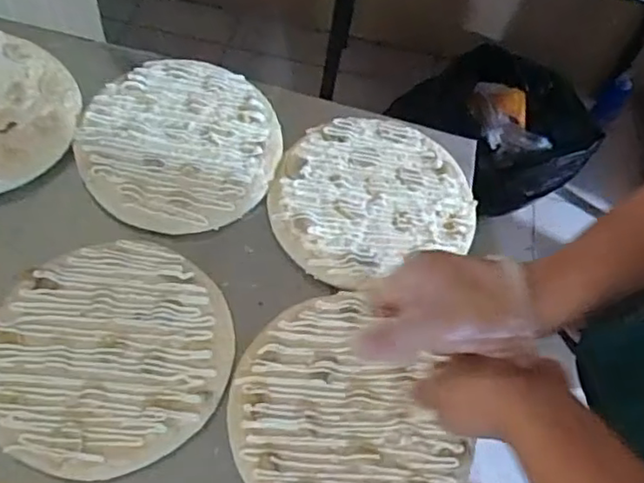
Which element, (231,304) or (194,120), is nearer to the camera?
(231,304)

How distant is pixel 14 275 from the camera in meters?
0.546

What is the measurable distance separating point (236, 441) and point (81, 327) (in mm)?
165

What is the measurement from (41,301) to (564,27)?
166.4 centimetres

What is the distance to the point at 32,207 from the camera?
59.0 centimetres

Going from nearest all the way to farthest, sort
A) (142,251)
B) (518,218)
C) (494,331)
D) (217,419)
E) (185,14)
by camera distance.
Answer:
1. (494,331)
2. (217,419)
3. (142,251)
4. (518,218)
5. (185,14)

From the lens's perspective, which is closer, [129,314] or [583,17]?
[129,314]

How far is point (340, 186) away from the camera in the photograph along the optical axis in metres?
0.628

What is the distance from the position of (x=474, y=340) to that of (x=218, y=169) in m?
0.343

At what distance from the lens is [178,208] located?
594 mm

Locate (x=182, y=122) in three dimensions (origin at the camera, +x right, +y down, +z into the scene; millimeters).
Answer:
(-143, -123, 641)

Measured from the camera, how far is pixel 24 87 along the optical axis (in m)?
0.638

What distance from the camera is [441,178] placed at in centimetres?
64.7

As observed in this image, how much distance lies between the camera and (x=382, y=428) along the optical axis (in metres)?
0.501

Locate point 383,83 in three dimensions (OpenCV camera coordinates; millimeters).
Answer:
(175, -446, 1763)

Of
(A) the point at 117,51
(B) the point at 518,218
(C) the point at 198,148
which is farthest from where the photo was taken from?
(B) the point at 518,218

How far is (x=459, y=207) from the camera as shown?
627mm

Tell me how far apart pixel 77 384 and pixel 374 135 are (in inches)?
14.84

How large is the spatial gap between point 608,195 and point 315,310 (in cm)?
126.4

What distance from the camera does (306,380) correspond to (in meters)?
0.519

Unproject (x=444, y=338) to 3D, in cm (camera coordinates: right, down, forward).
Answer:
(7.3, 5.7, 36.9)

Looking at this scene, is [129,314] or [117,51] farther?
[117,51]

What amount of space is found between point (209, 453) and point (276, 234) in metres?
0.211
